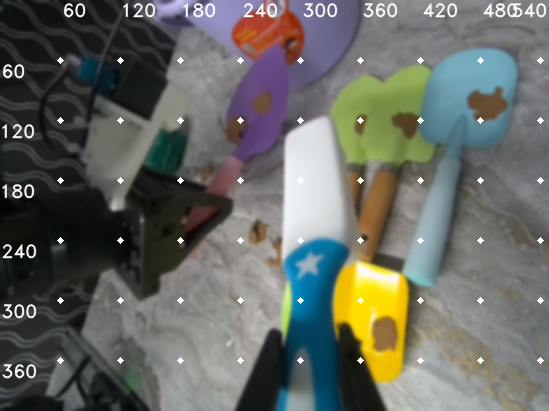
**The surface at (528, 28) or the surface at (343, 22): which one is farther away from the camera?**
surface at (343, 22)

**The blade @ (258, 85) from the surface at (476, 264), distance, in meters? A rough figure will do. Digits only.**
0.25

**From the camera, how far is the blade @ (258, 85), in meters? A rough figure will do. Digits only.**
0.29

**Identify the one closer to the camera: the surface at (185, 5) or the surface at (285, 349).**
surface at (285, 349)

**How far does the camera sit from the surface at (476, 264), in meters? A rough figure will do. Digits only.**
0.20

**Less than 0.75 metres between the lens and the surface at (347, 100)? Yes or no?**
Yes

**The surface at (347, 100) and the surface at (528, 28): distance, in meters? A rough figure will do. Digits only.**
0.17

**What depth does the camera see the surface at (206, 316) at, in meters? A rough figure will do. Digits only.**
0.40

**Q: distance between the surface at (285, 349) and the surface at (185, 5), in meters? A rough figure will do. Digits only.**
0.28

